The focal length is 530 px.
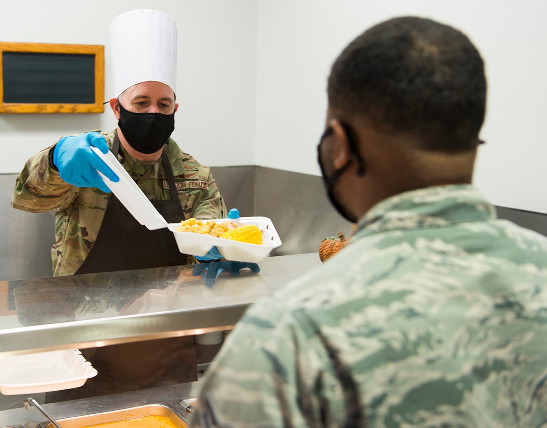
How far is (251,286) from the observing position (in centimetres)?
134

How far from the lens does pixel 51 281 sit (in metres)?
1.31

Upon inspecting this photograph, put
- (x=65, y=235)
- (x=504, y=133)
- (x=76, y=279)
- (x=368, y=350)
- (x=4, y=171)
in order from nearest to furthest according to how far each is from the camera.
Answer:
(x=368, y=350) < (x=76, y=279) < (x=504, y=133) < (x=65, y=235) < (x=4, y=171)

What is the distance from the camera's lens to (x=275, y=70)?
2916mm

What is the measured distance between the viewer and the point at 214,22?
294 centimetres

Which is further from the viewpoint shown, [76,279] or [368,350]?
[76,279]

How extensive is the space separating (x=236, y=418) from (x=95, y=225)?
167cm

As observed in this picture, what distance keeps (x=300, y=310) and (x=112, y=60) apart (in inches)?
77.1

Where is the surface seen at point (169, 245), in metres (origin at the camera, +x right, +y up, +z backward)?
(-0.40, -0.12, -2.04)

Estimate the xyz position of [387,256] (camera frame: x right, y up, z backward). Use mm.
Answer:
(107, -40, -495)

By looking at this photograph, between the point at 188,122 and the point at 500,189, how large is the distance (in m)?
1.82

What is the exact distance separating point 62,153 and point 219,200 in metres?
0.83

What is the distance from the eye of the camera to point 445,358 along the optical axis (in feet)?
1.55

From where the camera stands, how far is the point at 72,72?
8.53ft

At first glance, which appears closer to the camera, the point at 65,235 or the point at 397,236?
the point at 397,236

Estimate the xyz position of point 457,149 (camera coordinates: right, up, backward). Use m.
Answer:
(0.19, 0.07, -0.54)

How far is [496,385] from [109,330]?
0.77 m

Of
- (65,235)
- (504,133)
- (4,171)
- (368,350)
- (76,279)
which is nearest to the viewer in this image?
(368,350)

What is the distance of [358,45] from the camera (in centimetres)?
53

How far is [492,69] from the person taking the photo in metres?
1.63

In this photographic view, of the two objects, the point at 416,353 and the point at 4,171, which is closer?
the point at 416,353

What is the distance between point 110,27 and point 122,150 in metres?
0.53

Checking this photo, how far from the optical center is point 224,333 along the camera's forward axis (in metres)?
2.14
